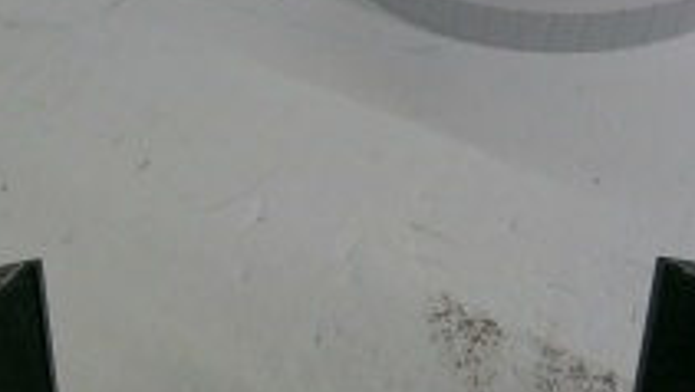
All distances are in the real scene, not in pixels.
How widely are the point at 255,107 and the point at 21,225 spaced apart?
8.1 cm

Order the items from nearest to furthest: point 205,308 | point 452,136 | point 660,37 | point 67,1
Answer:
point 205,308 → point 452,136 → point 660,37 → point 67,1

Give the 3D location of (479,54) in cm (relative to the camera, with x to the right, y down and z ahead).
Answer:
(4.1, -4.5, 24.2)

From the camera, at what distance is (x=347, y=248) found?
19.7 centimetres

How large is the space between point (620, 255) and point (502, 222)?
3.1 cm

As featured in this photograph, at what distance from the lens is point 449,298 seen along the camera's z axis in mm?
187

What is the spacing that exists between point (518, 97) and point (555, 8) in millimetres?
30

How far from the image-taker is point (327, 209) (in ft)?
0.674

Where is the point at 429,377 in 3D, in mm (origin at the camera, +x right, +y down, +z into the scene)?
(20, 44, 174)

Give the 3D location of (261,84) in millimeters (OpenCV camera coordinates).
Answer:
(-29, -36, 237)

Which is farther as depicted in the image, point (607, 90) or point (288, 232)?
point (607, 90)

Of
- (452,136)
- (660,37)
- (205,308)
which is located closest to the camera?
(205,308)

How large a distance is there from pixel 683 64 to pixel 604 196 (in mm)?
60

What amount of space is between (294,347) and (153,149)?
8.3 cm

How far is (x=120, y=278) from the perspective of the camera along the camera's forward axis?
0.632 feet

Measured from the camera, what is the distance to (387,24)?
25.3 cm

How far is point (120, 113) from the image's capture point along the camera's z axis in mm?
232

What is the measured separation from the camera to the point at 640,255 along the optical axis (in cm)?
19.4

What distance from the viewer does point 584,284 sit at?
0.620 feet

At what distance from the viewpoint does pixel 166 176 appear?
8.44 inches

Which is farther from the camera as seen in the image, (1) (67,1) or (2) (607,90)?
(1) (67,1)

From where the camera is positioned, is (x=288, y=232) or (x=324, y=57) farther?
(x=324, y=57)

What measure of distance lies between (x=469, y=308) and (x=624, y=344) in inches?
1.47
